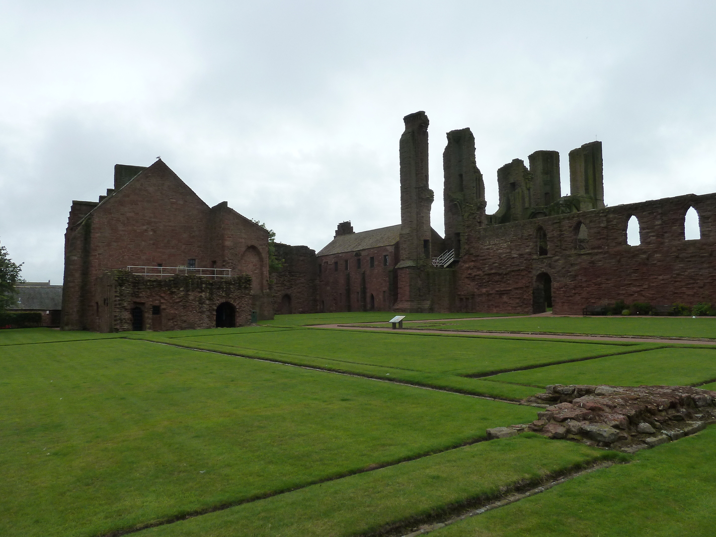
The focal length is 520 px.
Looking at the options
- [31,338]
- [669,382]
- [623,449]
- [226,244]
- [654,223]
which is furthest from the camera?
[226,244]

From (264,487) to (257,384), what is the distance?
5642 mm

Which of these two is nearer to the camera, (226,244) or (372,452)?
(372,452)

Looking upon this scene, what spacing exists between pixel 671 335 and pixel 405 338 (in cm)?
893

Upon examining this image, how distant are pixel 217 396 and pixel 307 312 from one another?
5595 centimetres

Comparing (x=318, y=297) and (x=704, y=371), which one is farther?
(x=318, y=297)

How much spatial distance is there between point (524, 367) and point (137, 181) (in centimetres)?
3268

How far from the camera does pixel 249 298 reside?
3288cm

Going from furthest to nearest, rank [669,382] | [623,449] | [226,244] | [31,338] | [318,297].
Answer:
1. [318,297]
2. [226,244]
3. [31,338]
4. [669,382]
5. [623,449]

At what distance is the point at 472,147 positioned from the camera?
4915 centimetres

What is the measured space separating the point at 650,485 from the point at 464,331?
17.7 metres

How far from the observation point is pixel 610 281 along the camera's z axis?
33.1 metres

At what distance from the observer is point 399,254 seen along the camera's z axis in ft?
184

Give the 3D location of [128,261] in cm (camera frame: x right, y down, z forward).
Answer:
(-1582, -49, 3628)

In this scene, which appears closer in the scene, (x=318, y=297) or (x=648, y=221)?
(x=648, y=221)

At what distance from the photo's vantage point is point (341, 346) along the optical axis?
17310 millimetres

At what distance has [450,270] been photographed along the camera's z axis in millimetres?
45729

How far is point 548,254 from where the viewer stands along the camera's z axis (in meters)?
37.1

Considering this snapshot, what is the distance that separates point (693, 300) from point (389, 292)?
103 feet

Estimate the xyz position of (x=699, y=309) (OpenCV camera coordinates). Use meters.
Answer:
(18.75, 2.26, 28.32)

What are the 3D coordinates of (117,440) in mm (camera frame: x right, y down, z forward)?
(-3007, 2151, 6609)

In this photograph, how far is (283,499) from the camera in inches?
181

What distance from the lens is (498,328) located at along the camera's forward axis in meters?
22.8
